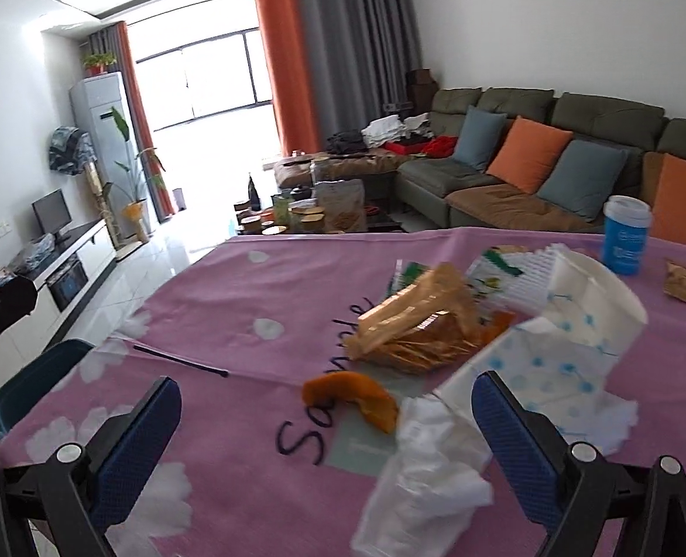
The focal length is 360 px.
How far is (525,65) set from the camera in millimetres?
1904

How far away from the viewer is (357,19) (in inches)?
120.70

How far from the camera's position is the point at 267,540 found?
0.14 metres

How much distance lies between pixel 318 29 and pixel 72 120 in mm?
2636

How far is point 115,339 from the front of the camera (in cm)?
31.2

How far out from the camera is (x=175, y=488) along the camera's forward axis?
171 mm

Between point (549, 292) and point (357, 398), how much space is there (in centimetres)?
15.1

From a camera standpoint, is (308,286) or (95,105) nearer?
(308,286)

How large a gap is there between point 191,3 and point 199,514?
4.17 metres

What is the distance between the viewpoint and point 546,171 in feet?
4.98

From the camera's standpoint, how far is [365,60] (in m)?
3.28

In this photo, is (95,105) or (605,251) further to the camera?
(95,105)

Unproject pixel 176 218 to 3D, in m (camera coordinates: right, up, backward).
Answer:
(-1.795, 0.650, -3.557)

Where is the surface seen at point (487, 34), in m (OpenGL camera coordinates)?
(1.154, 1.905, -2.165)

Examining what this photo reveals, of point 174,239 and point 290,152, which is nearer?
point 174,239

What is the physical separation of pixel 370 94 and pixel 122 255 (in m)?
2.93

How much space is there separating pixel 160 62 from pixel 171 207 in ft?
6.69

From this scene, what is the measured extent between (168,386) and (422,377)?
0.18 meters

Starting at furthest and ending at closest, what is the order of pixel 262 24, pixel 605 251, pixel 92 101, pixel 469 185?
pixel 262 24 > pixel 92 101 > pixel 469 185 > pixel 605 251

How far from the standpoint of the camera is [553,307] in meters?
0.21

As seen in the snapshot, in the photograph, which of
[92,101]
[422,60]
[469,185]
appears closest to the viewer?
[469,185]

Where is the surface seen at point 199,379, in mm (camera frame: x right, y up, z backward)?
(-112, -79, -259)

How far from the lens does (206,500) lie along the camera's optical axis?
0.543 ft
